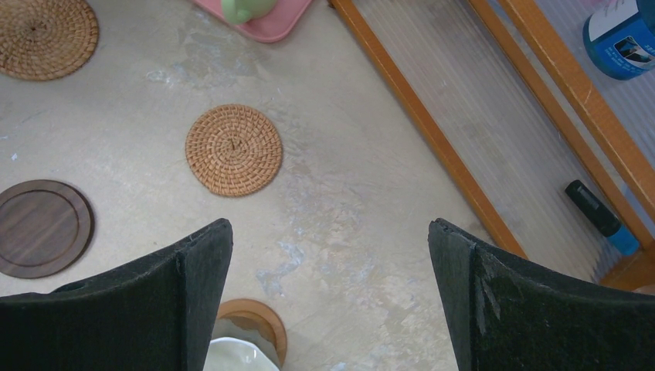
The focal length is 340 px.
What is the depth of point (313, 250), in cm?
35.6
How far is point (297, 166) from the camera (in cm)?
36.7
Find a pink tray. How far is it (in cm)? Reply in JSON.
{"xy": [266, 28], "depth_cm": 38.0}
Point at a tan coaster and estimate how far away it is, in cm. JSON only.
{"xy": [232, 138], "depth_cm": 35.3}
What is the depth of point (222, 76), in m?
0.367
